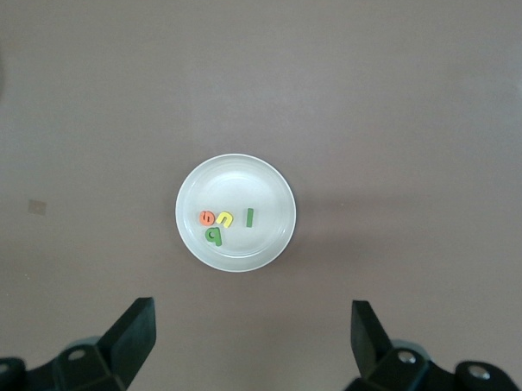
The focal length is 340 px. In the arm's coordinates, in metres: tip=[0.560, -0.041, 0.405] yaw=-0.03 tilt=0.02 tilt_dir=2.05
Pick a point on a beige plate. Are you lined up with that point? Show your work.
Beige plate: at (236, 213)
Where the gripper would land: (272, 198)
Error right in the picture: about -0.060 m
Error up in the picture: about -0.026 m
Picture right, in the arm's axes = (cos(yaw), sin(yaw)) = (cos(-0.03), sin(-0.03)) = (1.000, -0.030)
Picture up, in the arm's axes = (-sin(yaw), cos(yaw)) = (0.030, 1.000)
Move = error right * picture right + error up * picture up = -0.060 * (1.000, -0.030) + (-0.026) * (0.030, 1.000) = (-0.061, -0.024) m
Goal = tip + move = (0.560, -0.041) + (-0.061, -0.024) = (0.499, -0.065) m
Length of the move = sqrt((-0.061)^2 + (-0.024)^2) = 0.066 m
Lined up (within 0.02 m)? 0.066 >= 0.02, so no
